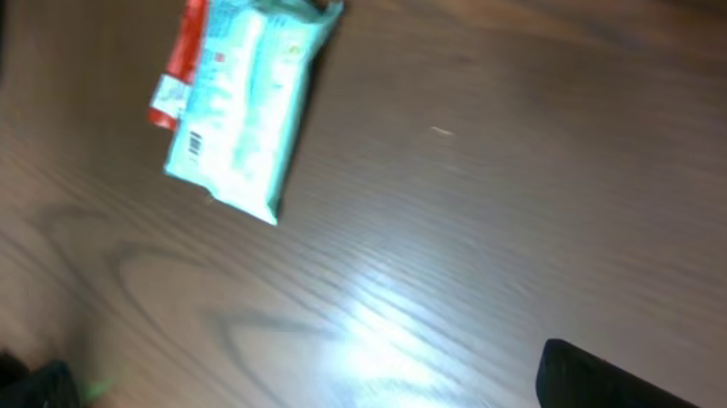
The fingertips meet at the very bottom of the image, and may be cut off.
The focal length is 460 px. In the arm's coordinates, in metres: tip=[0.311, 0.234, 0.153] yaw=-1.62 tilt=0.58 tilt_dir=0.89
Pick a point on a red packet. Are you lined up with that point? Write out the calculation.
Red packet: at (174, 89)
Where the gripper would land: (445, 263)
Error right in the picture ≈ -0.169 m
Error up in the picture ≈ 0.102 m
Picture right, in the arm's axes = (cos(yaw), sin(yaw)) = (cos(-1.62), sin(-1.62)) = (-0.049, -0.999)
Picture up, in the arm's axes = (-sin(yaw), cos(yaw)) = (0.999, -0.049)
Move = error right × picture right + error up × picture up = -0.169 × (-0.049, -0.999) + 0.102 × (0.999, -0.049) = (0.110, 0.164) m
Target = tip + move = (0.311, 0.234) + (0.110, 0.164) = (0.421, 0.398) m
Distance to move = √(0.110² + 0.164²) = 0.197 m
Lined up (within 0.02 m)? 0.197 ≥ 0.02, so no
